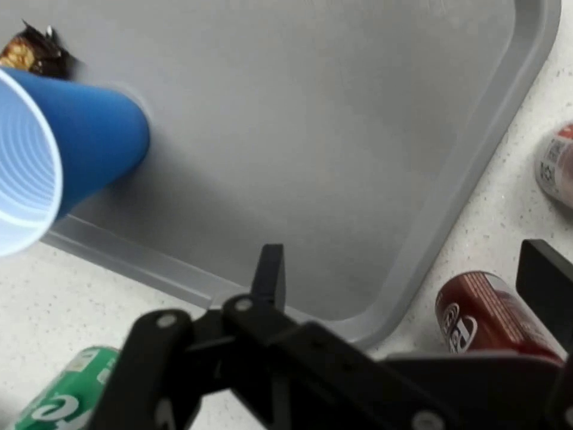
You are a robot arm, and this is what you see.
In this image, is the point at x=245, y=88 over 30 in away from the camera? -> no
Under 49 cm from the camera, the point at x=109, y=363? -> yes
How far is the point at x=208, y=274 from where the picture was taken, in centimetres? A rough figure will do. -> 34 cm
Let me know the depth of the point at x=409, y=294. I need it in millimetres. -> 308 mm
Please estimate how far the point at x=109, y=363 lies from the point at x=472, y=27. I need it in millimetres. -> 358 mm
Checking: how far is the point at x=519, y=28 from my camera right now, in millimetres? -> 256 mm
